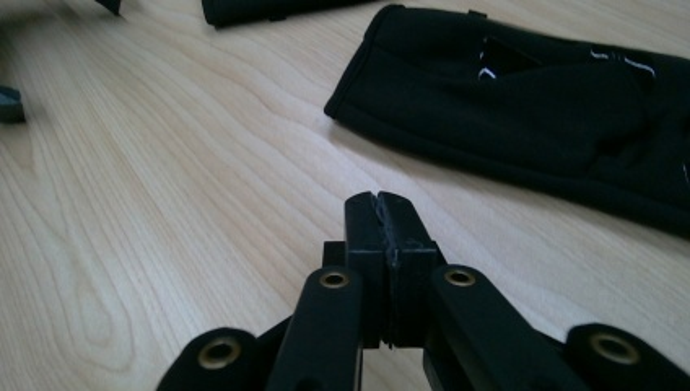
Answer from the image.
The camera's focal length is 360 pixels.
Between the point at [240, 372] and the point at [205, 17], the lens is nearest to the point at [240, 372].
The point at [648, 359] appears at a camera distance of 2.0 in.
Of the point at [659, 21] and the point at [124, 277], the lower depth value goes to the point at [124, 277].
The point at [140, 235] sits 5.9 in from the camera.
From the look of it, the point at [18, 206] is 6.4 in from the camera.
